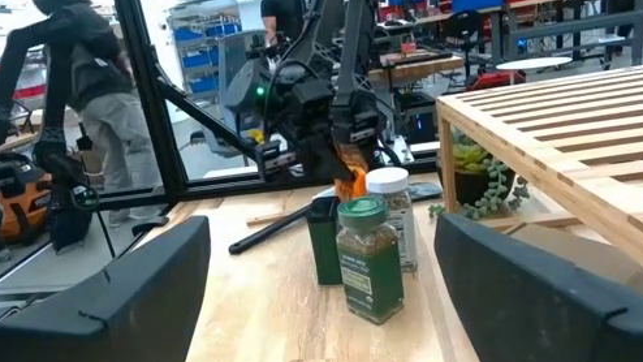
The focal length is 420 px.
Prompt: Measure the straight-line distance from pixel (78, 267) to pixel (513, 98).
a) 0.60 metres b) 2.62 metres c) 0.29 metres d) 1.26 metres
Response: b)

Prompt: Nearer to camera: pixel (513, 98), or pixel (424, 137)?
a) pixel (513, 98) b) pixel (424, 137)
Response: a)

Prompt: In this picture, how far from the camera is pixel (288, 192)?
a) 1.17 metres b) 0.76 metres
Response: b)

